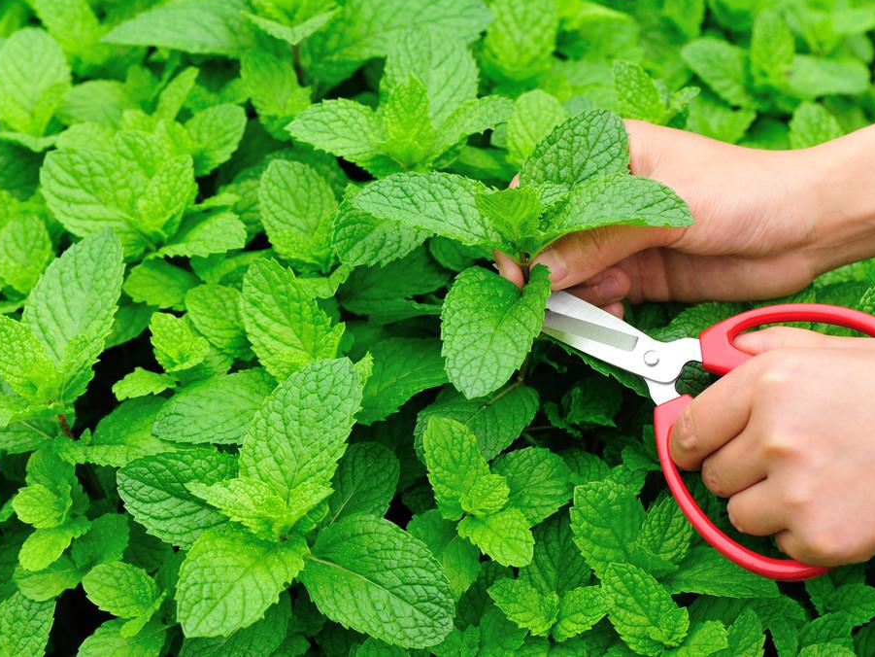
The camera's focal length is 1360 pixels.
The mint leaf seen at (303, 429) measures 3 centimeters across.
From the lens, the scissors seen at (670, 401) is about 53 centimeters away.
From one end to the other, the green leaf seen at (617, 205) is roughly 5 centimeters.
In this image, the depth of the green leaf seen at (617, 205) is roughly 50 centimeters.
